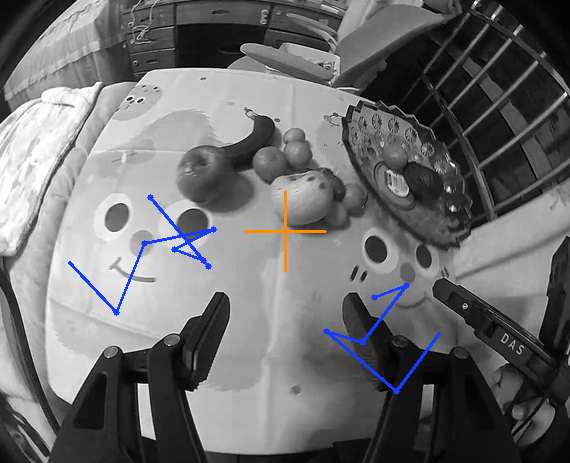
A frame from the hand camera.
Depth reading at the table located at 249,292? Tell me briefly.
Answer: Looks like 241 mm.
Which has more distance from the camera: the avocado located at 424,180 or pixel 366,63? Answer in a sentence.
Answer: Pixel 366,63 is the farther one.
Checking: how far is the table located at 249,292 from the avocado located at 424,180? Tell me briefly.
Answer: ~318 mm
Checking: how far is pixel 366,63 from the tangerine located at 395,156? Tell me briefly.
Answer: Close to 331 mm.
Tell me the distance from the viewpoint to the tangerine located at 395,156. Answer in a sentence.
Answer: I'd estimate 327 mm.
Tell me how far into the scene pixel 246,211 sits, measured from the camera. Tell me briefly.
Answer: About 274 mm from the camera.
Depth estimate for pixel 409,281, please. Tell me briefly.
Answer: 291 mm from the camera.
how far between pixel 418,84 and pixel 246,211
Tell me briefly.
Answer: 826 mm or so.
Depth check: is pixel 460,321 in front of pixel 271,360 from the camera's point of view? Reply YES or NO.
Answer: NO
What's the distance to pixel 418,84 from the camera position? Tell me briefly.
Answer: 587 mm or so.
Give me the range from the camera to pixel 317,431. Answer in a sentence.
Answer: Pixel 317,431 sits about 193 mm away.
